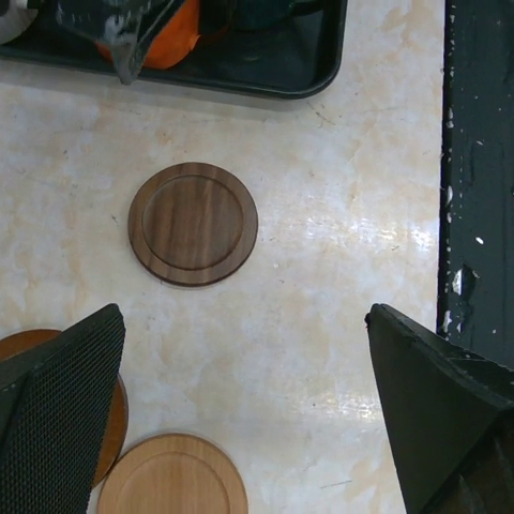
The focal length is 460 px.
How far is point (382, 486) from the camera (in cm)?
28.7
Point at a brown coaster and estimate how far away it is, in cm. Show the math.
Pixel: (192, 224)
Endpoints: (129, 224), (257, 224)
Apparent span = 257 − 129 = 128 px
Real span ≈ 8.8 cm
Depth = focal length × real span ÷ apparent span = 460 × 8.8 ÷ 128 = 31.6 cm
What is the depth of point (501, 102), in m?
0.358
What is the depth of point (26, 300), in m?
0.309
